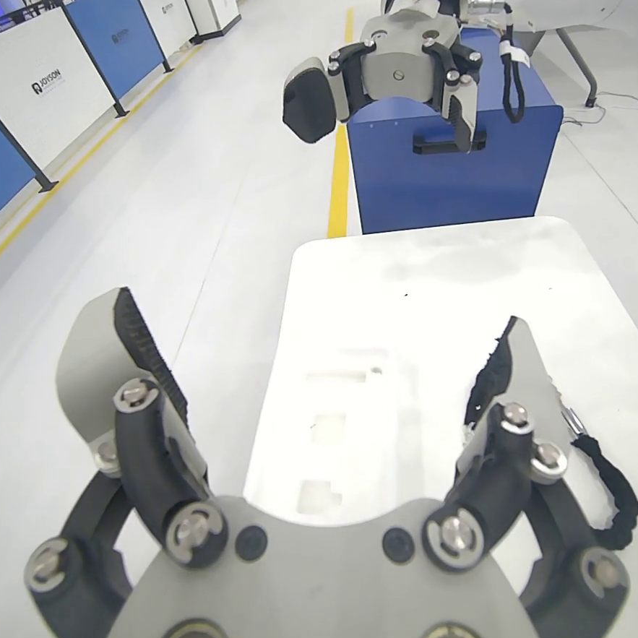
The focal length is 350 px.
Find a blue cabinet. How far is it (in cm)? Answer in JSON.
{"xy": [457, 188], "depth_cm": 75.5}
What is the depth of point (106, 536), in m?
0.072
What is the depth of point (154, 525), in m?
0.063
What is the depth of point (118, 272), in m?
1.891
